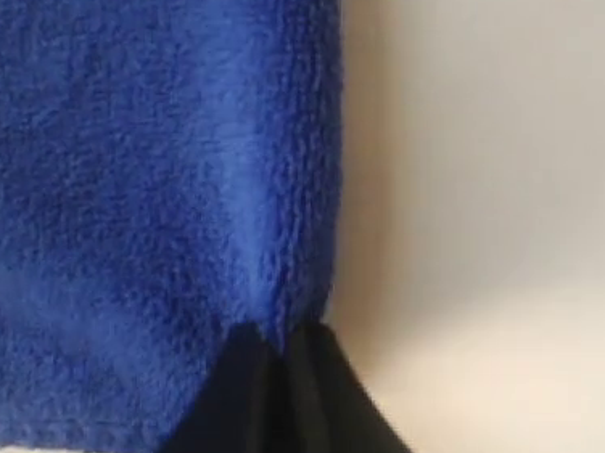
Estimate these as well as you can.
Input: Can you see the towel?
Output: Yes.
Input: I'd like the distance from the camera to the spot at pixel (x=414, y=195).
Output: 125 millimetres.
